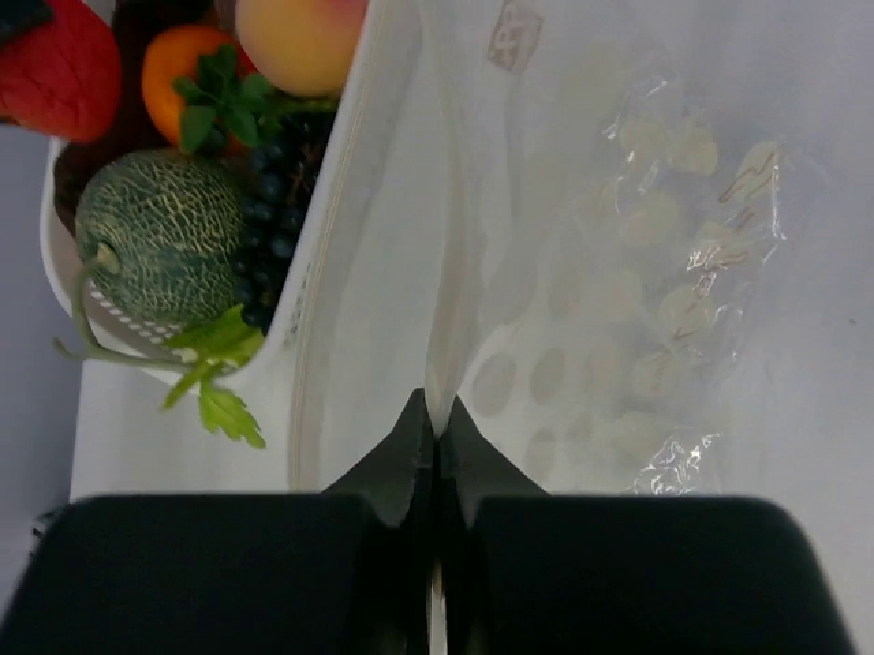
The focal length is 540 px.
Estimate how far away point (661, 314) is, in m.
0.30
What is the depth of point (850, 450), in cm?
28.5
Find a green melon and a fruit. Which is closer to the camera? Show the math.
Green melon: pixel (161, 208), depth ≈ 31.9 cm
Fruit: pixel (302, 41), depth ≈ 27.8 cm
Depths: 27.8 < 31.9
Closer: fruit
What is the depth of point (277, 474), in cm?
44.0
